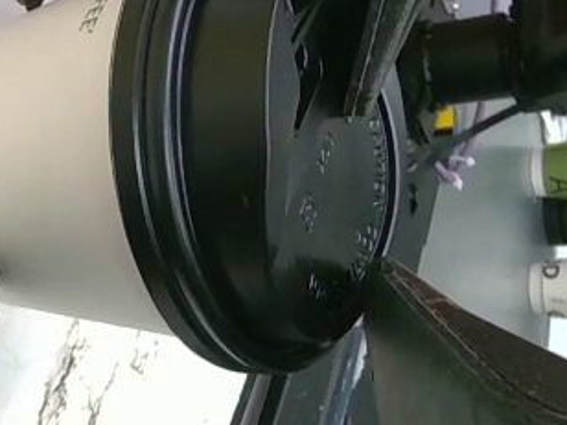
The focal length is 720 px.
* **the spot at pixel (545, 332) distance to camera (centimeters):** 94.4
* **measured distance the spot at pixel (107, 276) to the spot at pixel (306, 205) (centimeters):** 3.6
* **nearer to lens (the spot at pixel (107, 422) / the spot at pixel (413, 219)):** spot at pixel (107, 422)
* **line length the spot at pixel (107, 422) to the spot at pixel (221, 403) (centimeters):** 7.3
* **which nearer the spot at pixel (545, 172) or the spot at pixel (306, 205):** spot at pixel (306, 205)
